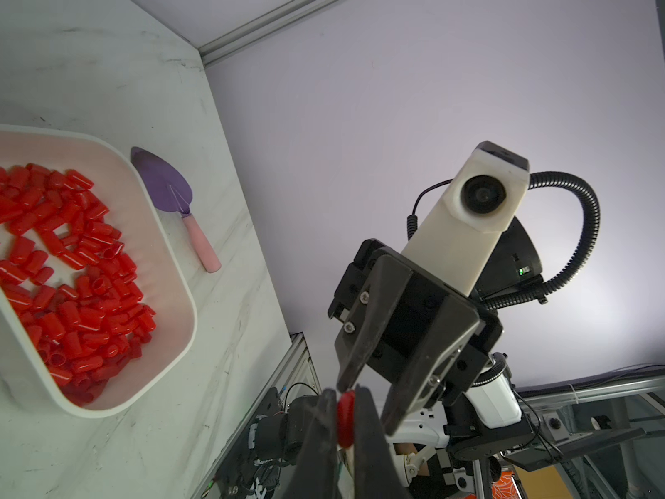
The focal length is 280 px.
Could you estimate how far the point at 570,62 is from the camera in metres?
0.554

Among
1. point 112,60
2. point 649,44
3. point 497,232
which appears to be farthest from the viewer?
point 649,44

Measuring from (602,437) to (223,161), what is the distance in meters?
0.964

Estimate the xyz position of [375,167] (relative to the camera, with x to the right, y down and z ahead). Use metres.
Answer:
(0.108, -0.191, 0.692)

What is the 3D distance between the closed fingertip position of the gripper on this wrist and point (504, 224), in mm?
120

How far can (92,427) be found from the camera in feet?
0.991

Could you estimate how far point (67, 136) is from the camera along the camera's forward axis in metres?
0.284

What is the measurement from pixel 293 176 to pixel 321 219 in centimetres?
12.7

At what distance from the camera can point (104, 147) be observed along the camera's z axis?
0.318 metres

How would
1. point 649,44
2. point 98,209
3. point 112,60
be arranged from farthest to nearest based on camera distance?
point 649,44
point 112,60
point 98,209

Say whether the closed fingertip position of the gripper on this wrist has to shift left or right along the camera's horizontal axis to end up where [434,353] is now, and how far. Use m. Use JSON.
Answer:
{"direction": "right", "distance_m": 0.042}

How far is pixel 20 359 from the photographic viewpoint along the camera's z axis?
0.226 metres

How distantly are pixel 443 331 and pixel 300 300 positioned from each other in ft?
2.259

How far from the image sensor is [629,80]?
53.6 centimetres

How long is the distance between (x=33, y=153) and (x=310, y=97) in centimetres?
53.9

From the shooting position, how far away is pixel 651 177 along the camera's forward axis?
558mm

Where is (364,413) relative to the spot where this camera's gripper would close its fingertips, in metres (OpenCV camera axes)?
(0.003, -0.006, -0.016)

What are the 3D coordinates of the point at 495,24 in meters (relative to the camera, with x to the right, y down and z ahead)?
(0.351, -0.451, 0.573)

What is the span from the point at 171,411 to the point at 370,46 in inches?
29.62

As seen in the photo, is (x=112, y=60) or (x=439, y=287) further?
(x=112, y=60)

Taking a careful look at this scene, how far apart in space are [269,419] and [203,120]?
580 millimetres

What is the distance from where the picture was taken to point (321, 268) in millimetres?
775

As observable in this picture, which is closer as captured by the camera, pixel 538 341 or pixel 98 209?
pixel 98 209

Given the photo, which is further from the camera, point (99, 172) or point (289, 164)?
point (289, 164)

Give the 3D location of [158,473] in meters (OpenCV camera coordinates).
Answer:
(-0.207, 0.250, 0.350)

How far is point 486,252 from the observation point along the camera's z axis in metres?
0.162

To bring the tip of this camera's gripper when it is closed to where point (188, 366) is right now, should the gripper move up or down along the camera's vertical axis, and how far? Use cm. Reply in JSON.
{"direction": "down", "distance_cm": 11.2}
